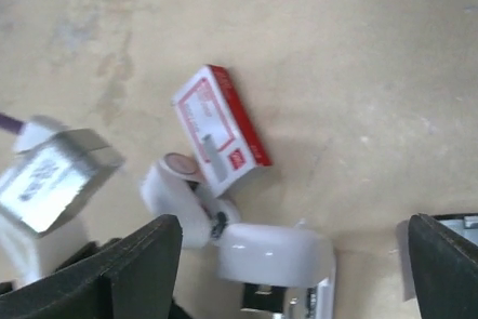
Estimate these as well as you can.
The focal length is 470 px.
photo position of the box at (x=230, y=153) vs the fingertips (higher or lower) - higher
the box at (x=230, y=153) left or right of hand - left
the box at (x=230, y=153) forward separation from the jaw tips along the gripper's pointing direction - 3.6 inches
